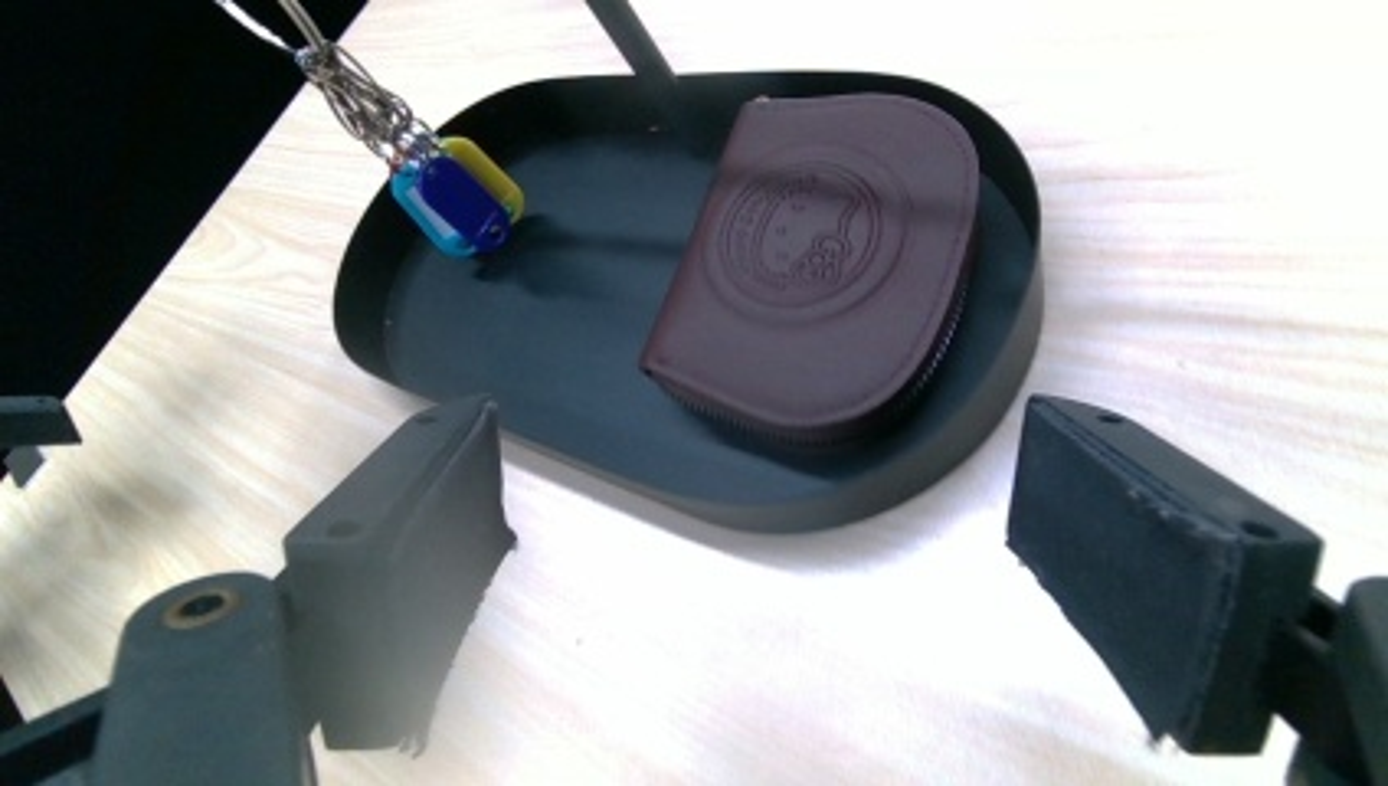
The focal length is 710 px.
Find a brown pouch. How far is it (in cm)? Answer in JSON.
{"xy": [797, 338], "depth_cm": 19.9}
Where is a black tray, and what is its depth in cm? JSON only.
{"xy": [518, 325], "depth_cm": 29.5}
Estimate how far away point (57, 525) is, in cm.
38.9
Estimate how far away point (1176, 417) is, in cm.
17.5
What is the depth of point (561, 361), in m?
0.275
